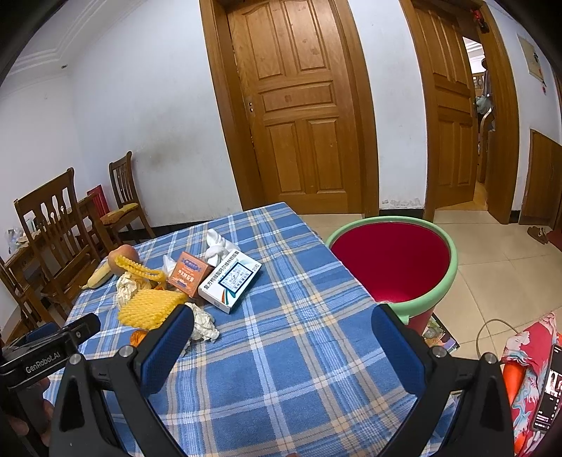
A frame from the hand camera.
<question>Jaw opening for the white box? Tell me briefly.</question>
<answer>Around 4.9 centimetres across.</answer>
<question>How far is the white box from where the picture was taken? Tell me briefly.</question>
<answer>Somewhere near 27.7 centimetres.</answer>
